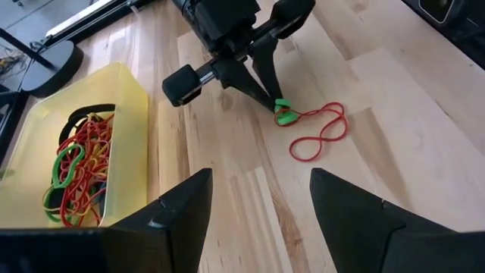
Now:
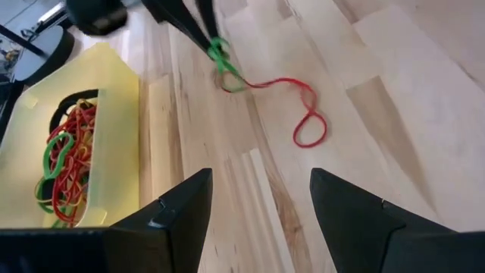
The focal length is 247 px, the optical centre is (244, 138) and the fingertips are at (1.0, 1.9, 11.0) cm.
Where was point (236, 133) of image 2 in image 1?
[242, 152]
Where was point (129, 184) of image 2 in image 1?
[138, 196]
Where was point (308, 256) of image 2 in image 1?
[308, 268]
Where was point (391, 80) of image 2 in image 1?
[380, 111]
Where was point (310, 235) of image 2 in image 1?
[309, 247]
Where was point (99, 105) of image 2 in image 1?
[115, 120]
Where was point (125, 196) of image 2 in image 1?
[134, 206]
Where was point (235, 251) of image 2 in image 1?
[240, 263]
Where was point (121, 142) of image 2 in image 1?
[132, 156]
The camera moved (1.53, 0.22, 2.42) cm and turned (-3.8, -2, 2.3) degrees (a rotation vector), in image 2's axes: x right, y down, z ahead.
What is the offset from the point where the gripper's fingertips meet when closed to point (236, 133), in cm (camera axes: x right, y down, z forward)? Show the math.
In image 1: (242, 152)
Lens distortion: small
With the camera's turn undone = (242, 152) rotated by (3.8, 2, -2.3) degrees = (251, 136)
Disparity in x = 251 − 236 = 15 px
Pixels from centre = 251 − 244 = 7 px
Depth = (focal length × move right − pixels from centre × move ahead) / disparity = (247 × 1.53 − 7 × 2.42) / 15 = (377.91 − 16.94) / 15 = 360.97 / 15 = 24.1 cm
Right of the camera = (x − centre x) × depth / focal length = (236 − 244) × 24.1 / 247 = -0.8 cm
Down from the camera = (y − centre y) × depth / focal length = (133 − 138) × 24.1 / 247 = -0.5 cm
Offset = (right, down, depth) − fingertips = (-0.8, -0.5, 24.1) − (1.0, 1.9, 11.0) = (-1.8, -2.4, 13.1) cm
Between the fingers? no
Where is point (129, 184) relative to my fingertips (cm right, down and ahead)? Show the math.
In image 1: (138, 196)
Lens distortion: small
With the camera's turn undone = (138, 196) rotated by (3.8, 2, -2.3) degrees = (151, 182)
Disparity in x = 151 − 129 = 22 px
Pixels from centre = 151 − 244 = -93 px
Depth = (focal length × move right − pixels from centre × move ahead) / disparity = (247 × 1.53 − (-93) × 2.42) / 22 = (377.91 − (-225.06)) / 22 = 602.97 / 22 = 27.4 cm
Right of the camera = (x − centre x) × depth / focal length = (129 − 244) × 27.4 / 247 = -12.8 cm
Down from the camera = (y − centre y) × depth / focal length = (184 − 138) × 27.4 / 247 = 5.1 cm
Offset = (right, down, depth) − fingertips = (-12.8, 5.1, 27.4) − (1.0, 1.9, 11.0) = (-13.8, 3.2, 16.4) cm
Between the fingers? no
